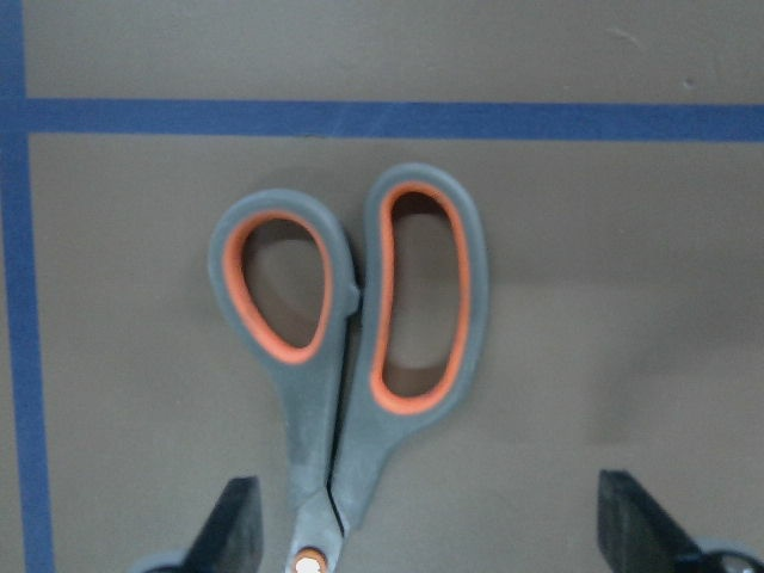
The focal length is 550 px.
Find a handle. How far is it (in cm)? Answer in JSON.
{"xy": [380, 418], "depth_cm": 15.9}
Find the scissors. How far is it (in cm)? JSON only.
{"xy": [332, 480], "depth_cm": 16.6}
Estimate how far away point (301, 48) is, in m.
0.16
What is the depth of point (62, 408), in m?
0.17
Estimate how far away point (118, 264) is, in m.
0.17
